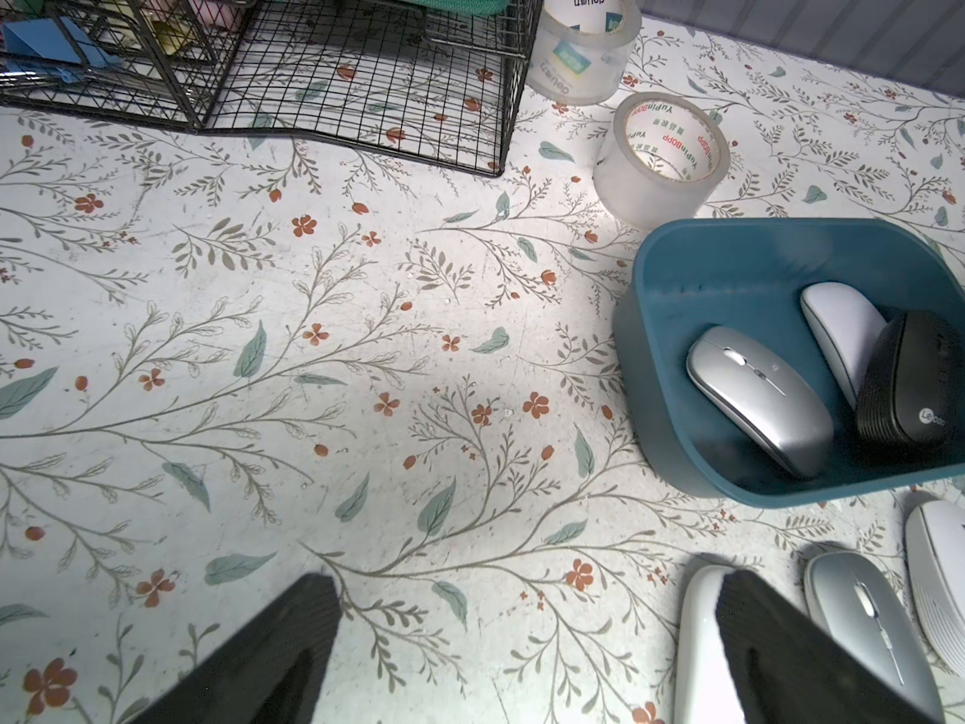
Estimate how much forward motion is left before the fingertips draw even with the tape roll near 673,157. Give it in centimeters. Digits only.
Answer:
33.1
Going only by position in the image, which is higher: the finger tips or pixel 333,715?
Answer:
The finger tips.
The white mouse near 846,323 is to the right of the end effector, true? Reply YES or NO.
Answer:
YES.
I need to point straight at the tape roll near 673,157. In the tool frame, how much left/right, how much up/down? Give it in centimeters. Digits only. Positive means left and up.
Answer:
[-13.4, 7.6]
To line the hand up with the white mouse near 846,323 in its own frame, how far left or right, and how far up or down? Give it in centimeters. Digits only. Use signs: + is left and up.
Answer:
[-24.3, -2.6]
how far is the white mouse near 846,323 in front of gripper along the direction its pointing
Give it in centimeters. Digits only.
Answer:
22.1
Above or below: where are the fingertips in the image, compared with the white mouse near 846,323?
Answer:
Below.
